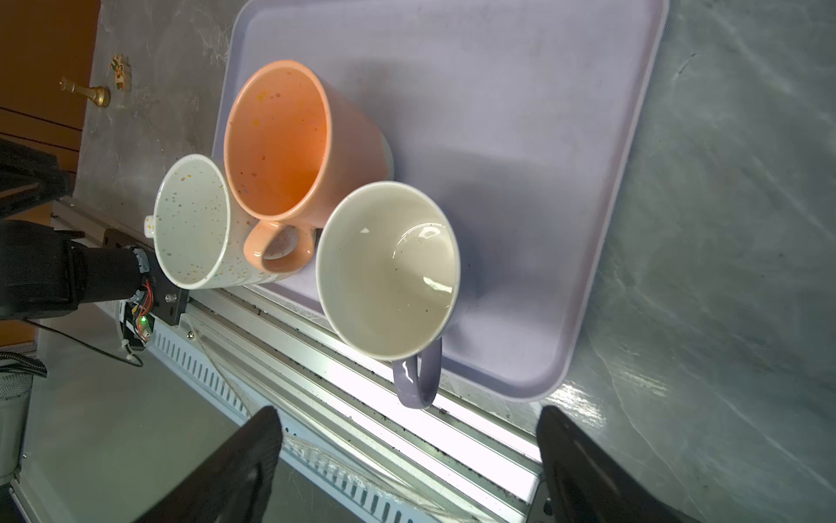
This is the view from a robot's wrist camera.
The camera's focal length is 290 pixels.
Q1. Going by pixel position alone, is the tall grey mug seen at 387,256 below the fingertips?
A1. No.

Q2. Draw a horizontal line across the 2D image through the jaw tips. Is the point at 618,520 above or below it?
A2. In the 2D image, the point at 618,520 is below the jaw tips.

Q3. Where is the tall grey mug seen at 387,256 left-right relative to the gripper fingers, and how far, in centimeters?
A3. That's 1.8 cm left.

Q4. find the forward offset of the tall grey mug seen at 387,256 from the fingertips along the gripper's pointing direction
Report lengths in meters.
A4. 0.139 m from the fingertips.

